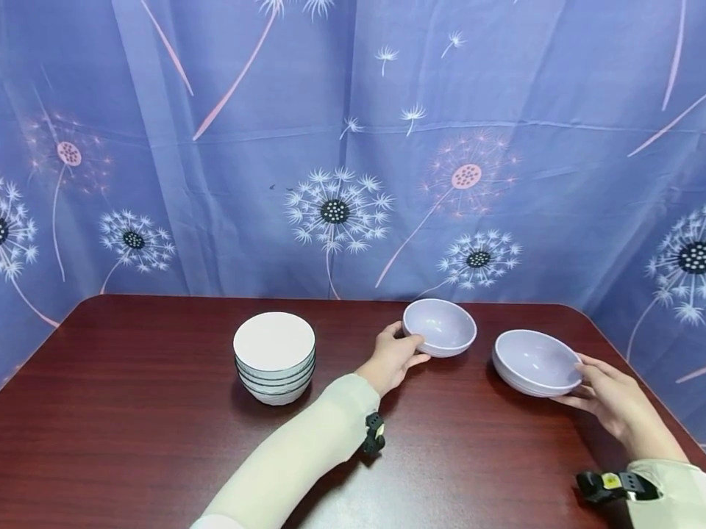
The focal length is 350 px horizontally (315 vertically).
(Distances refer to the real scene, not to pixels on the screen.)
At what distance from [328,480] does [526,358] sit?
0.36m

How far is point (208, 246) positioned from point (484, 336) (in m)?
0.53

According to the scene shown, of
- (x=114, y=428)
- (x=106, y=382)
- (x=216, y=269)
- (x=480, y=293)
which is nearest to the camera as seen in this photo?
(x=114, y=428)

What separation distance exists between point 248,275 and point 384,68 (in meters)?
0.44

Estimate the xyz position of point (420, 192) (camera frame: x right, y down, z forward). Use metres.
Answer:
(0.102, -0.122, 0.553)

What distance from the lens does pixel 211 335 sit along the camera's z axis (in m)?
0.63

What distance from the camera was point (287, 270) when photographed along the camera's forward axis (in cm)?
66.2

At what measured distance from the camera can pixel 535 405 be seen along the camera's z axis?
1.805 ft

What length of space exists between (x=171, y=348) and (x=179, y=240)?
21.7 centimetres

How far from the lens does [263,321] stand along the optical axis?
0.48 metres

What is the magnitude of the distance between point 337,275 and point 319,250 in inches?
2.81

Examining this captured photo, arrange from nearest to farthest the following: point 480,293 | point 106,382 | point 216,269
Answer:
1. point 106,382
2. point 216,269
3. point 480,293

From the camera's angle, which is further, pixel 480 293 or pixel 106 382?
pixel 480 293

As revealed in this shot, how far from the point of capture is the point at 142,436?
44.0 centimetres

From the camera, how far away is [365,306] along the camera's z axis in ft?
2.41

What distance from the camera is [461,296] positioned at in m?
0.72

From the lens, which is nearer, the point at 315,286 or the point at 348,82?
the point at 348,82

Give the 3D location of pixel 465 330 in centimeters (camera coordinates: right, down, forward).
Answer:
(18.1, 12.1, 60.4)

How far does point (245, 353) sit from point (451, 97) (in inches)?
17.97

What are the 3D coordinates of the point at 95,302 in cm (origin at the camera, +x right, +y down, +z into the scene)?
(-53.4, 8.7, 66.2)

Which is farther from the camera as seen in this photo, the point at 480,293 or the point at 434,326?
the point at 480,293

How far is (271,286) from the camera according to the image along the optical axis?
689 millimetres

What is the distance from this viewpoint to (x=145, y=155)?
49.4 cm
